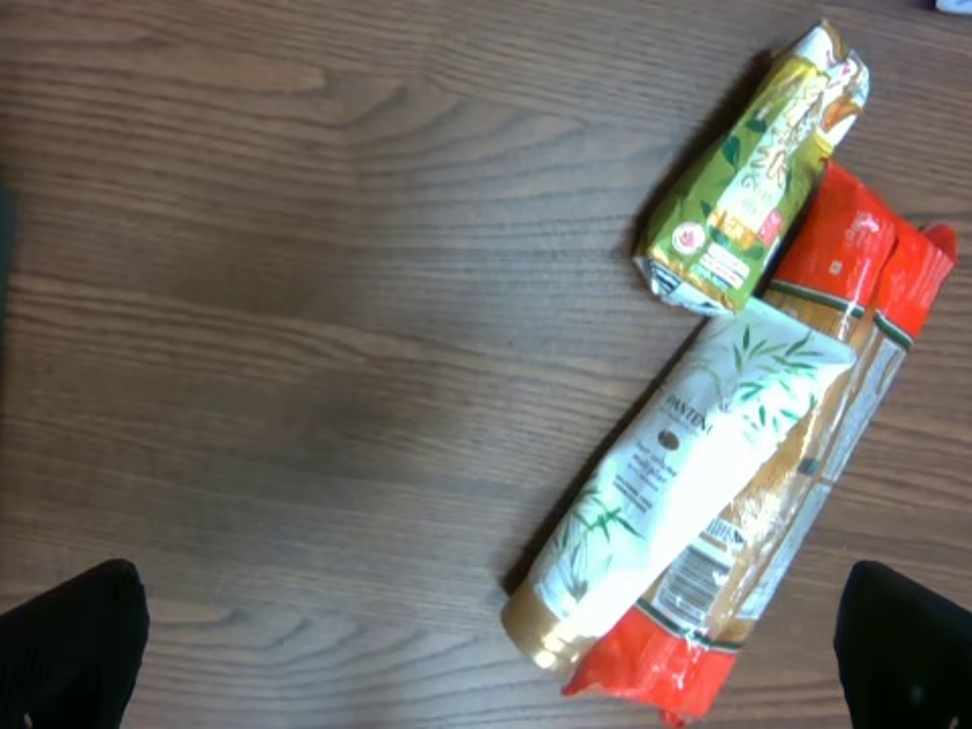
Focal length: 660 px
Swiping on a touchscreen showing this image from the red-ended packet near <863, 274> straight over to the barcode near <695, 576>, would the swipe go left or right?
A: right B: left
B
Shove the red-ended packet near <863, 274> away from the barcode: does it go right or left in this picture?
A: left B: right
B
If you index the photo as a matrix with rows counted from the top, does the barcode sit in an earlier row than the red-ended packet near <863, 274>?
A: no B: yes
A
